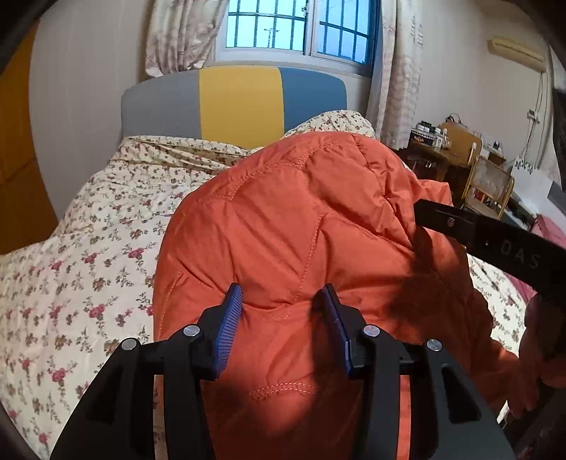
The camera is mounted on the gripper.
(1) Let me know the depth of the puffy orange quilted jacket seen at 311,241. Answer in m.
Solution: 0.130 metres
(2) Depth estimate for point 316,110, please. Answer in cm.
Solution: 95.1 centimetres
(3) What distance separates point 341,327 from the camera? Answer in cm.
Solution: 7.8 centimetres
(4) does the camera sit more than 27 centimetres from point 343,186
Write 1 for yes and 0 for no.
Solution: 0
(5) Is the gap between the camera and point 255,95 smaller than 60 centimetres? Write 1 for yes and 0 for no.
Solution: 0
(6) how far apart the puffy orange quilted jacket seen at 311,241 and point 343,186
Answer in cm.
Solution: 4.1 centimetres
